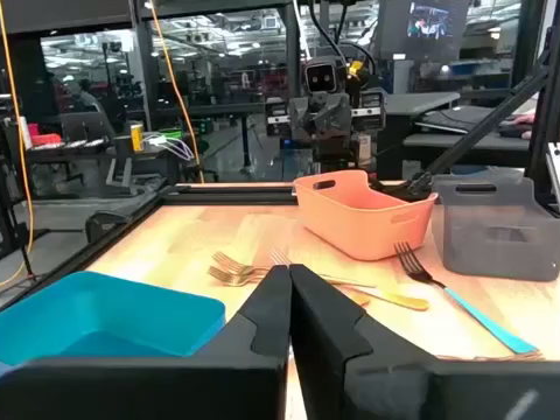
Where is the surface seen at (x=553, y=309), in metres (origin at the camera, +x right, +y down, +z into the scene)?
(0.284, 0.104, 0.412)

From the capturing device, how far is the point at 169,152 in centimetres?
212.9

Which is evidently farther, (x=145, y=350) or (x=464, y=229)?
(x=464, y=229)

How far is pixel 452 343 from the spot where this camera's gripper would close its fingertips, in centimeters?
31.5

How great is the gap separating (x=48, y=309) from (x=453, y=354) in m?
0.380

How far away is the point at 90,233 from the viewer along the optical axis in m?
0.647

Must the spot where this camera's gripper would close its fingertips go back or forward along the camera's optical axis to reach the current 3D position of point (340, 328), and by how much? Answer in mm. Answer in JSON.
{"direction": "back", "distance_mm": 42}

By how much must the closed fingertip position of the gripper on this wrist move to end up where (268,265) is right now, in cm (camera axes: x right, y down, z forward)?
(-1.8, 5.7, 41.8)

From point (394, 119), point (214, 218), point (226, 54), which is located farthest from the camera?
point (226, 54)

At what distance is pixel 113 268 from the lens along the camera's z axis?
1.734 ft

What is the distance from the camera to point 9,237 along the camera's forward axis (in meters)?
2.566

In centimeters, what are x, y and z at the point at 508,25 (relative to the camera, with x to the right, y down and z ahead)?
(180.3, -147.0, 313.8)

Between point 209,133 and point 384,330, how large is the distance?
378.6 cm

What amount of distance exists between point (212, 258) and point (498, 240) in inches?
14.62

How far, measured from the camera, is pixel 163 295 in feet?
1.110

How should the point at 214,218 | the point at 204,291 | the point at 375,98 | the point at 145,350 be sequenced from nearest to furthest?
the point at 145,350
the point at 204,291
the point at 375,98
the point at 214,218

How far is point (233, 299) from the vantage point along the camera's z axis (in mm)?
446

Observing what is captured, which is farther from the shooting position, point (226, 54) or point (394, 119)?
point (226, 54)

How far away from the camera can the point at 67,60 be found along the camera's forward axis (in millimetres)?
3407

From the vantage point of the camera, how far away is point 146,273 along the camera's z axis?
51.1 centimetres

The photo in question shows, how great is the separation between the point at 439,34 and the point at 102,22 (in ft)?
10.498

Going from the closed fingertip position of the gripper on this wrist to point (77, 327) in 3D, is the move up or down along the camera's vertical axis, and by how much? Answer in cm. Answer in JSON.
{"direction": "down", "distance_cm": 10.2}

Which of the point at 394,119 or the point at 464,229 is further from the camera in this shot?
the point at 394,119

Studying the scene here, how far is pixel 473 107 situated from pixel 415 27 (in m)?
0.366

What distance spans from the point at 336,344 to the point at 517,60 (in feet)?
12.385

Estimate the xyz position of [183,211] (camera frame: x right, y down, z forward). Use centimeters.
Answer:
(-19.7, 0.4, 75.6)

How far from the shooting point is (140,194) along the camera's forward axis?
10.575ft
